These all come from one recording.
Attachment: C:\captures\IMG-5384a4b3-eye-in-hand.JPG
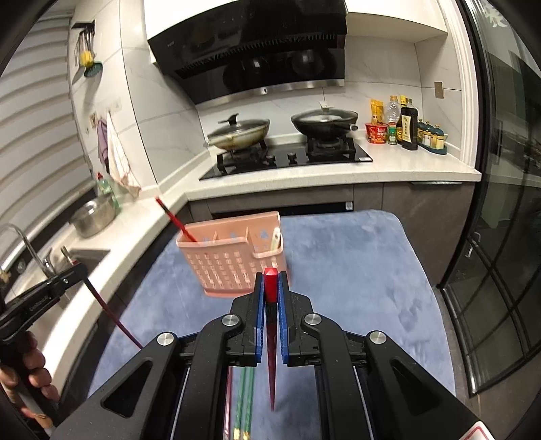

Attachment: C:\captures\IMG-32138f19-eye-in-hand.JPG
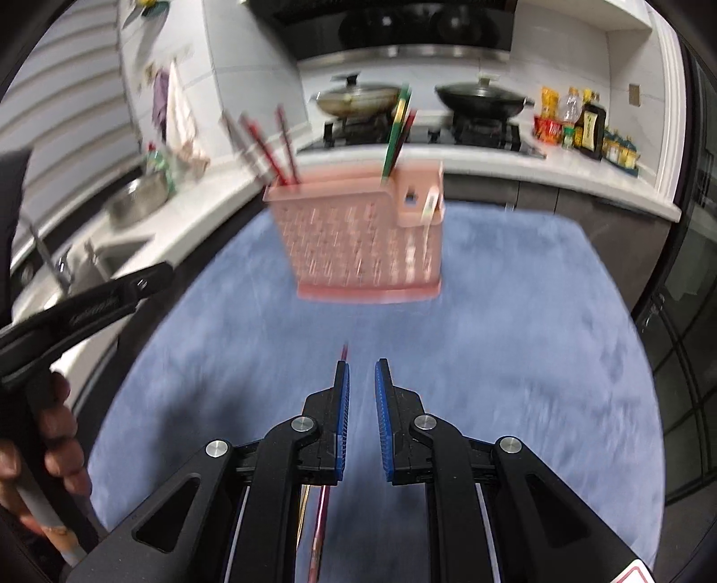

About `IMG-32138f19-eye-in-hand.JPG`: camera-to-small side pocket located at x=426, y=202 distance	11.9 inches
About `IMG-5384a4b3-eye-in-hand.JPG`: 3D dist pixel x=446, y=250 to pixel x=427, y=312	32.7 inches
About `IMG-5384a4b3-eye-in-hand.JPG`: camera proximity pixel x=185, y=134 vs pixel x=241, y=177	pixel x=241, y=177
